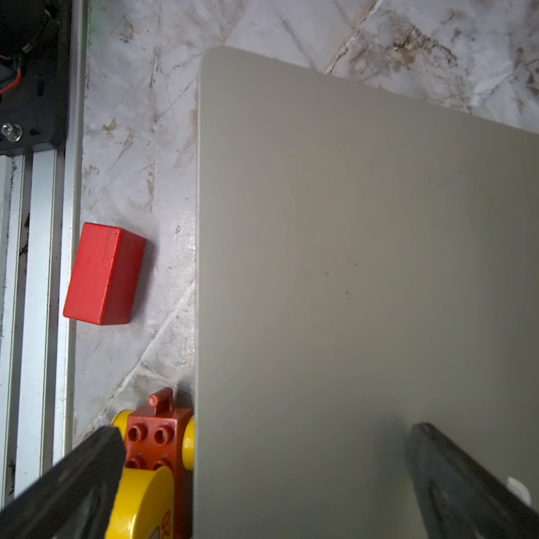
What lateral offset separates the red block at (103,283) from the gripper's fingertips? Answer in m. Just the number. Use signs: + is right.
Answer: -0.103
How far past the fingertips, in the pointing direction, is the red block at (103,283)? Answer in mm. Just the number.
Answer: 101
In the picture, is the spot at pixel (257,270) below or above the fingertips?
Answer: above
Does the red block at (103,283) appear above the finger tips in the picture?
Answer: yes
